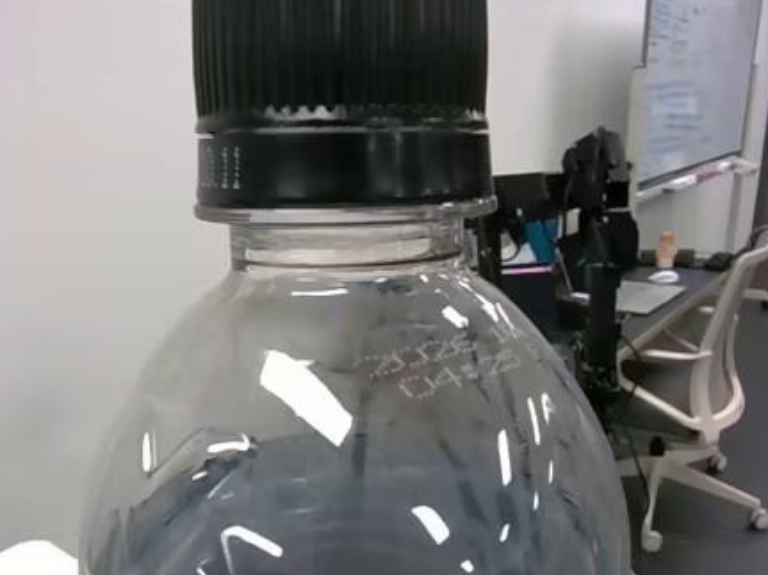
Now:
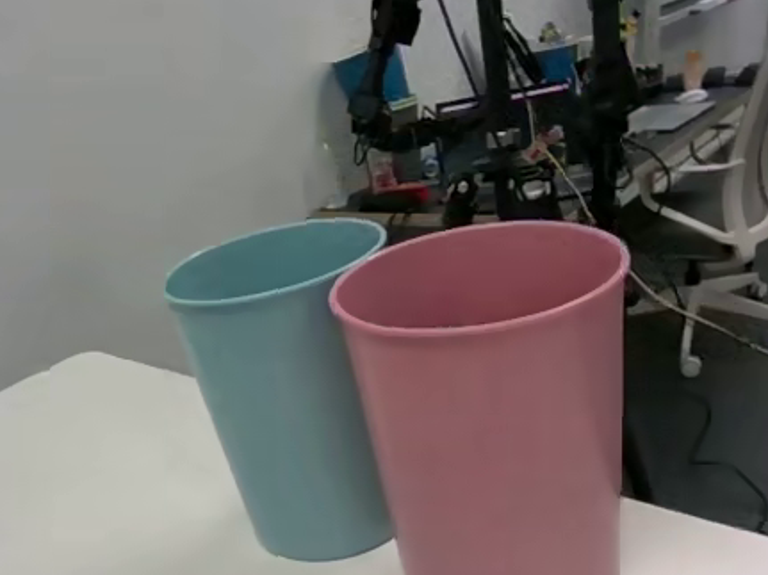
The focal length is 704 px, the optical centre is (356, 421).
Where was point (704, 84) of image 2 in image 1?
[675, 264]
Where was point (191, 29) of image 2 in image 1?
[190, 180]
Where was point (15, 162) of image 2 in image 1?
out of view
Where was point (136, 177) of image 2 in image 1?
[115, 318]
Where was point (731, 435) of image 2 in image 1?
out of view
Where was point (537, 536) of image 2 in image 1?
out of view
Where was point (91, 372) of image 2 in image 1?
out of view
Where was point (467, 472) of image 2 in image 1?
out of view
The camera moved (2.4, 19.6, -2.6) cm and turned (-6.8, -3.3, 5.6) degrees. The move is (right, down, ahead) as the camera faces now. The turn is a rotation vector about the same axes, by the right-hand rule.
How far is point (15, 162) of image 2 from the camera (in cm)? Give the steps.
Same point in image 1: out of view, so can't triangulate
Estimated depth ≈ 145.1 cm
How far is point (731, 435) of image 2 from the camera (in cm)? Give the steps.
Same point in image 1: out of view, so can't triangulate
Estimated depth ≈ 189.3 cm
